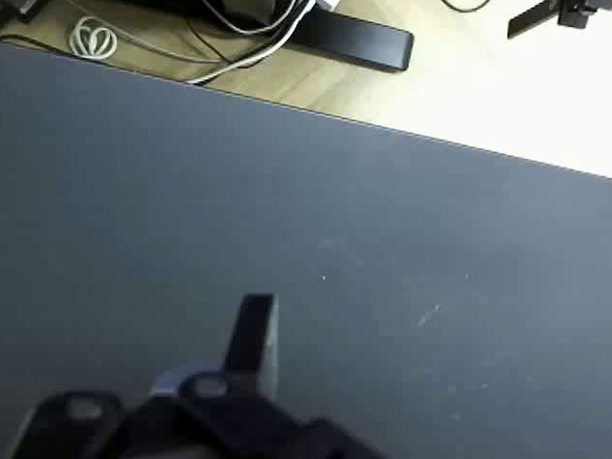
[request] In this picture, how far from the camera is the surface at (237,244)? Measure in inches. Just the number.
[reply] 22.6
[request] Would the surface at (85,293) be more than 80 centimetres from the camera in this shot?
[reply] No
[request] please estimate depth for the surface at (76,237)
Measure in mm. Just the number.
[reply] 563
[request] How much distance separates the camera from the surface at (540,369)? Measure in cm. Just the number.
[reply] 60.4
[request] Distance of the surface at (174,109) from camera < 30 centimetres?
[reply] No
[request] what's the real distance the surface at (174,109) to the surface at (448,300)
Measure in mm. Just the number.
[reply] 274
